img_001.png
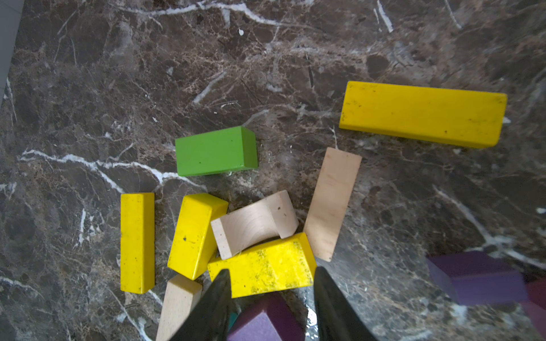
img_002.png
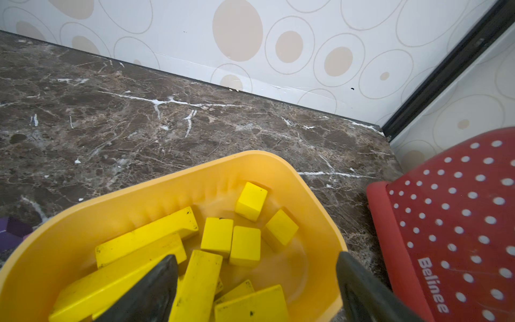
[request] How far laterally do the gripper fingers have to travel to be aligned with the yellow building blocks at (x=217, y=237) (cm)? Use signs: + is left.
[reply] +4.1
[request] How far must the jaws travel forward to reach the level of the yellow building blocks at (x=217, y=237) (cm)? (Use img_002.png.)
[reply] 7.2
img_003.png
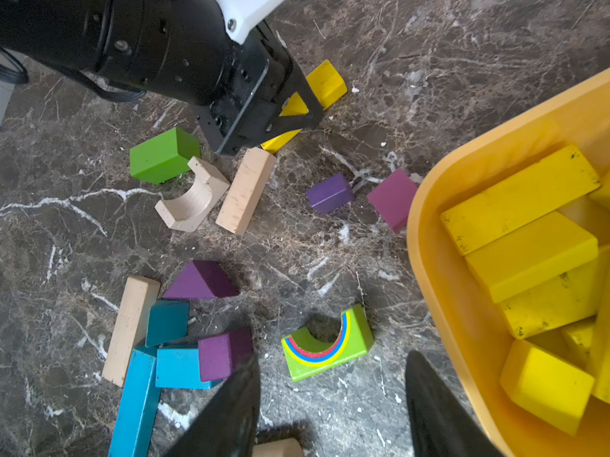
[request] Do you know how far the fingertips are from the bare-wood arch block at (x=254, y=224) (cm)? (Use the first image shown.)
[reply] 6.4
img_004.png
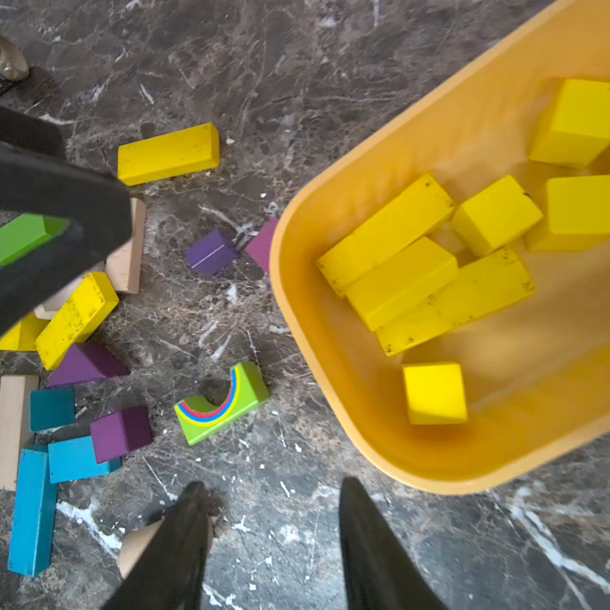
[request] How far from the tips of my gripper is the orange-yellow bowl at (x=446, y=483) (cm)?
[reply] 10.1
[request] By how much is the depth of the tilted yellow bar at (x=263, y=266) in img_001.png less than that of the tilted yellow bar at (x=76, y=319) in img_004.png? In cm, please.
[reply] 13.6
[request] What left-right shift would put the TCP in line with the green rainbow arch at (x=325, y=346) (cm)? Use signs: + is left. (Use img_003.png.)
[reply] +0.6
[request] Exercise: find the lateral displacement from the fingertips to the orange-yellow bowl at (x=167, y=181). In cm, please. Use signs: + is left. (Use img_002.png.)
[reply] +9.1
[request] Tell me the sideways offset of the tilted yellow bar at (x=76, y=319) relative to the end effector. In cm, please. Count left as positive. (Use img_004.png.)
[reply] +16.2
